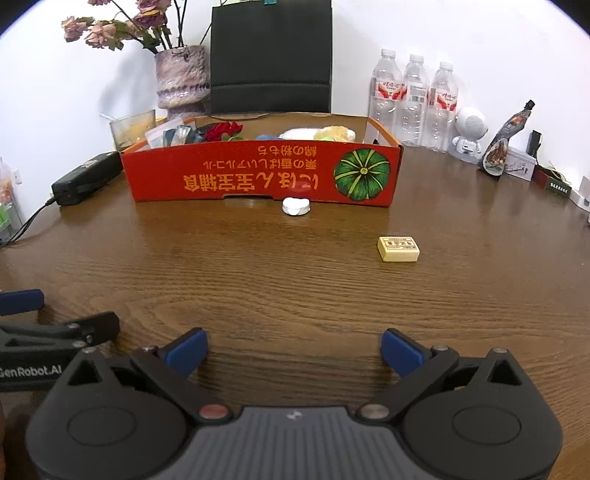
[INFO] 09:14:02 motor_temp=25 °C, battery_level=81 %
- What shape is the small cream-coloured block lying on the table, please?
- It is a small rectangular block.
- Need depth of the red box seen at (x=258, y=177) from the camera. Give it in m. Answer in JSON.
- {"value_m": 0.279}
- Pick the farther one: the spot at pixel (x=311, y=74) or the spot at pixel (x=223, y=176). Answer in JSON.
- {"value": "spot at pixel (x=311, y=74)"}
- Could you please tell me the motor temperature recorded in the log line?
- The recorded motor temperature is 25 °C.
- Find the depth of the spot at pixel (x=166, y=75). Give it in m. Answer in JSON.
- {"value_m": 0.449}
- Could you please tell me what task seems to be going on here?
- A robot gripper seems to be getting ready to pick up a small item from the table.
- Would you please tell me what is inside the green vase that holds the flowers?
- The vase is actually pinkish-grey, not green.
